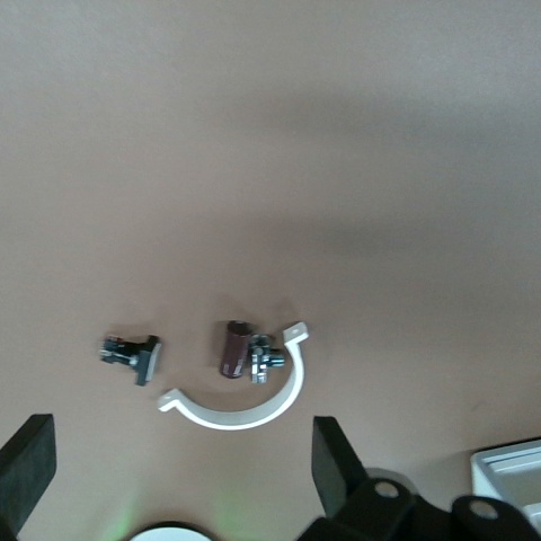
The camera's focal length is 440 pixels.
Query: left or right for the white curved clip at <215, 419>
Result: right
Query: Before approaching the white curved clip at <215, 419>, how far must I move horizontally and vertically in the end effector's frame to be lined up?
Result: 1.6 cm right, 14.9 cm down
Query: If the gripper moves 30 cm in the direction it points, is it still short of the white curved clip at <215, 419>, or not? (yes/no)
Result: yes
